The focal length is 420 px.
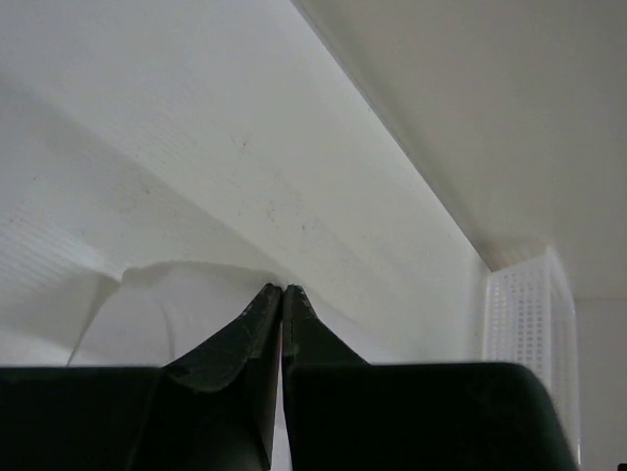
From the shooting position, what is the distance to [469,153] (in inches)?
22.51

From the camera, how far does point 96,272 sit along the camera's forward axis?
0.763 ft

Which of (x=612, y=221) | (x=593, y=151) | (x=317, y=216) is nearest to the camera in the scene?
(x=317, y=216)

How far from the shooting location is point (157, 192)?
270 millimetres

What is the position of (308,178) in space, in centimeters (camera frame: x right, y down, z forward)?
(-0.5, -5.3, 39.3)

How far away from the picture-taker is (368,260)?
45.7cm

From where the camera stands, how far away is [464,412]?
3.2 cm

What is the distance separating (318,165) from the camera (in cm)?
40.8

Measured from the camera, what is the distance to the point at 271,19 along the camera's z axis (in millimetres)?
381

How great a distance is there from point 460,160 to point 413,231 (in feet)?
0.426

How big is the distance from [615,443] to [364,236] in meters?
0.623

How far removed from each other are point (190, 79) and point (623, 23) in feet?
1.252

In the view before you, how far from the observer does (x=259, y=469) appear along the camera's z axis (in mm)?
73

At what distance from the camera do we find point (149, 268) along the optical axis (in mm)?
258

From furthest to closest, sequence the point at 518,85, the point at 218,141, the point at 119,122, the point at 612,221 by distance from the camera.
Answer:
the point at 612,221, the point at 518,85, the point at 218,141, the point at 119,122

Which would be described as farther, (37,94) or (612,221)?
(612,221)

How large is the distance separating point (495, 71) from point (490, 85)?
0.019m

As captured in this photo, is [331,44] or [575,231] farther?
[575,231]

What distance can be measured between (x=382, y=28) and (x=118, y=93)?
11.84 inches

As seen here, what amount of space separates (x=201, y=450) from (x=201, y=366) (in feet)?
0.100

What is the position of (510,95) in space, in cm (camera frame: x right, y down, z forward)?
(22.1, -15.6, 47.9)

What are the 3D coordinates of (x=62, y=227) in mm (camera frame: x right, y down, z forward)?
(-138, -4, 221)

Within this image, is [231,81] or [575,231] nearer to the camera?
[231,81]
